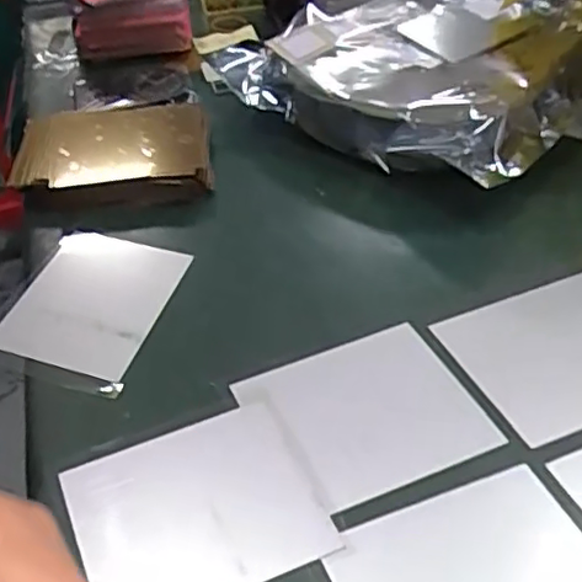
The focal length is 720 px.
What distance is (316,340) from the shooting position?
1.202 ft

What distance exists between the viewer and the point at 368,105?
45.8 cm

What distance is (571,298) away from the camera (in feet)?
1.29

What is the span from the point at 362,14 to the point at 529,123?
15.1 centimetres

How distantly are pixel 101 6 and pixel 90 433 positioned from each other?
392 millimetres

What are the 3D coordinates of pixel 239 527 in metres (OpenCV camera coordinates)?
(-0.022, 0.097, 0.292)

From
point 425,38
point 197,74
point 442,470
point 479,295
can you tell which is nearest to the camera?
point 442,470

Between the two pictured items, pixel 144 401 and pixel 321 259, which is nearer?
pixel 144 401

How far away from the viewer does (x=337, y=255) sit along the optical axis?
16.18 inches

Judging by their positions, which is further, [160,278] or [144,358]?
[160,278]

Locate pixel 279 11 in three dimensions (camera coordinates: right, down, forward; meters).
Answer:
(-0.012, -0.251, 0.654)

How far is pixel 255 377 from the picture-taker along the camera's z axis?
0.35m

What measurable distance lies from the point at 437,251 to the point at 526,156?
0.279 ft

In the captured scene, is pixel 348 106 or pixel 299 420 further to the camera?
pixel 348 106

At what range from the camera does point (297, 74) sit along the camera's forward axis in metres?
0.48

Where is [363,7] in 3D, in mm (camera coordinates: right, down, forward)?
(51, -205, 536)

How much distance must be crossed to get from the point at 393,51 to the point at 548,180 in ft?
0.44

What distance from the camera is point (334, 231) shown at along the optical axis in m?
0.43

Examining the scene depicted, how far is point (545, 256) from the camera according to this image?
418 millimetres

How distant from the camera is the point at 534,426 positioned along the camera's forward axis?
332 mm

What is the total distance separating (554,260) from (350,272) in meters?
0.11

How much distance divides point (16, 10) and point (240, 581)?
0.59m

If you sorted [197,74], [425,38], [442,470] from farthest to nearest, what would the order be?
[197,74] > [425,38] > [442,470]
